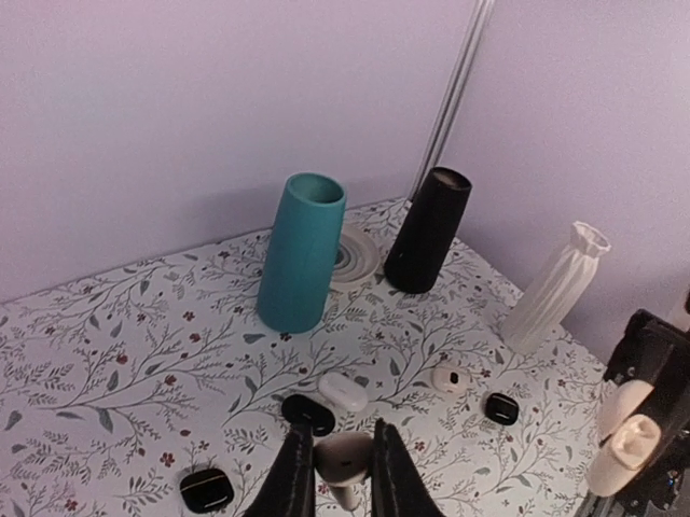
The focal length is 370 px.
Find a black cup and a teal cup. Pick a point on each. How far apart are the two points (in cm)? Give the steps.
Black cup: at (421, 248), depth ≈ 57.9 cm
Teal cup: at (305, 237), depth ≈ 40.6 cm
Offset across the image ≈ 16.7 cm
Depth offset = 57.9 − 40.6 = 17.3 cm
Straight-line distance = √(offset across the image² + depth offset²) = √(16.7² + 17.3²) = 24.0 cm
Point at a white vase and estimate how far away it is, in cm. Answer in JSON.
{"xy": [562, 280], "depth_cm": 47.9}
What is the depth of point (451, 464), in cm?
39.7
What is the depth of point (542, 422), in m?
0.47
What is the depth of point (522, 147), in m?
0.69
